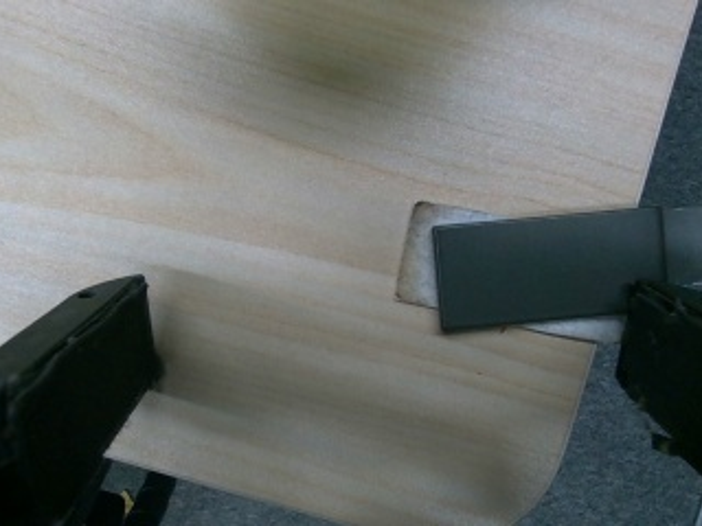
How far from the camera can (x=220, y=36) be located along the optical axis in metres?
0.09

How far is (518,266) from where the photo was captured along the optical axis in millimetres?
91

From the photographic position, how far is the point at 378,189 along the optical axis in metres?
0.09

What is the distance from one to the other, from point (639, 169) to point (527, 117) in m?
0.03

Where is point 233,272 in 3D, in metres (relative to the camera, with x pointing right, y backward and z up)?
(-0.023, -0.095, -0.002)

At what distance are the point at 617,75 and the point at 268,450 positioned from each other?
10.2 cm

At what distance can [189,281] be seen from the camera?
0.10 meters

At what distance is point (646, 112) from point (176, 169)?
3.68 inches

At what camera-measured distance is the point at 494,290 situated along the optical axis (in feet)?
0.30

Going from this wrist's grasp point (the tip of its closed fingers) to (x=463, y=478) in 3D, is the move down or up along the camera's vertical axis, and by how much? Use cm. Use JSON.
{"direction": "down", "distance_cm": 3.7}

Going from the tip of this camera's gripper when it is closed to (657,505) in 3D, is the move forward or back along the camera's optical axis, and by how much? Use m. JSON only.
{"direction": "forward", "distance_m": 0.646}

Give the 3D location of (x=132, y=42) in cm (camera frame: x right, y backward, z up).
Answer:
(-4.3, -9.3, 4.4)

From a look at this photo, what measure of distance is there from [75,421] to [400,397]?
5.8 cm

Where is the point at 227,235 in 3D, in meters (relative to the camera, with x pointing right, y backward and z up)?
(-0.025, -0.094, 0.005)

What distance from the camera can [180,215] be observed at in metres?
0.09

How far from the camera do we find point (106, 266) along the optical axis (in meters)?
0.09

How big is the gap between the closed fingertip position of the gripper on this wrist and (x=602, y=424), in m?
0.79

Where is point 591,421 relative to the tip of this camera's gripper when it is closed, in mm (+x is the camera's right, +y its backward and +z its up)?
(372, -645, -245)

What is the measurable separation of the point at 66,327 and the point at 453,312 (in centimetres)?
6.4

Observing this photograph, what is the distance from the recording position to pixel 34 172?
9.4cm

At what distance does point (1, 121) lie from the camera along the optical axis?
0.306 ft

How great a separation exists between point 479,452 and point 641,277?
0.152 feet
